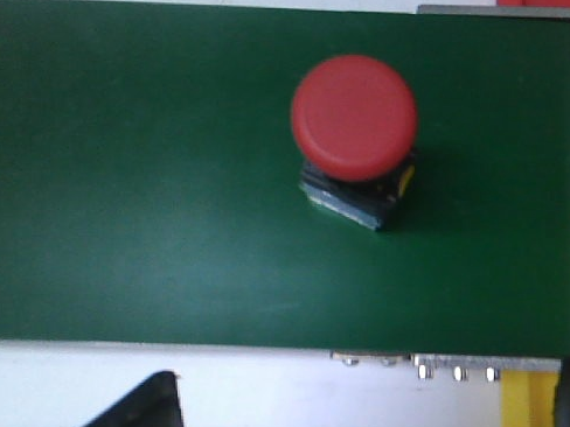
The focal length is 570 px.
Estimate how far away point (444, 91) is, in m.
0.255
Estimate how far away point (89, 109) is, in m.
0.250
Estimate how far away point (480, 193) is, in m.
0.248
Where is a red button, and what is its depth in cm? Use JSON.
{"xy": [353, 117], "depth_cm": 17.7}
